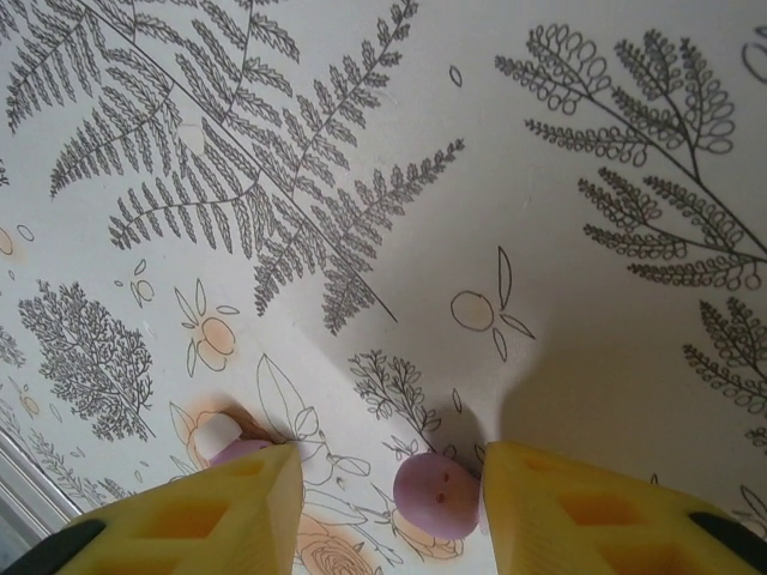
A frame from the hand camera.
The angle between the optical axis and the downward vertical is 34 degrees.
